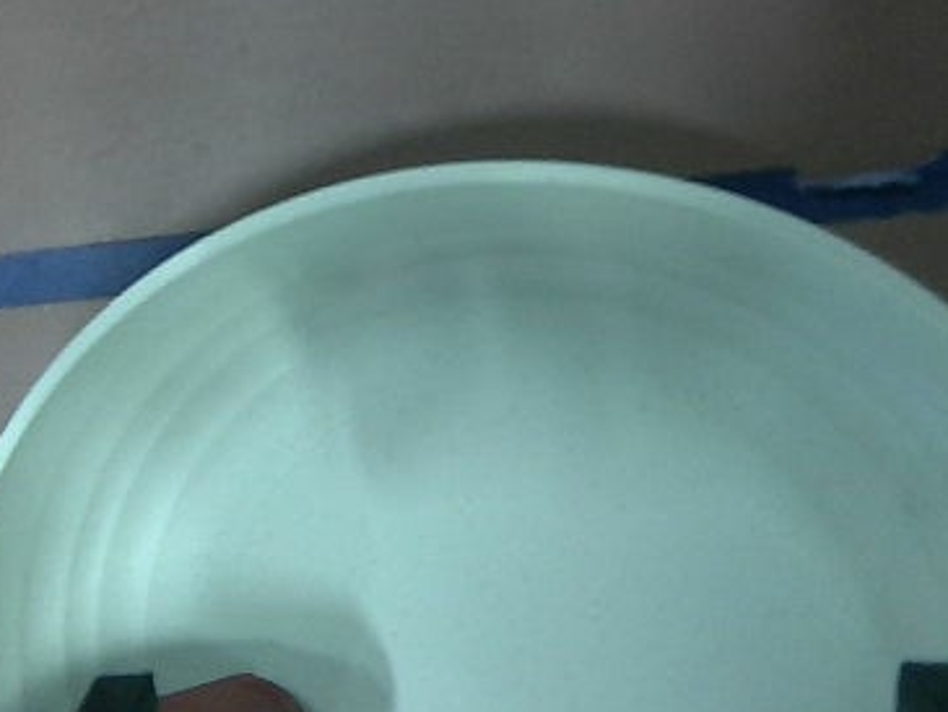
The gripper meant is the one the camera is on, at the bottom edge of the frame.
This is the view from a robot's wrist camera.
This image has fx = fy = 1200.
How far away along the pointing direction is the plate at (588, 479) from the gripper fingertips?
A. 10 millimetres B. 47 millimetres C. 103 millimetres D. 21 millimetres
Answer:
B.
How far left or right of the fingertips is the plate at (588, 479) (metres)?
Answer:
right by 0.015 metres
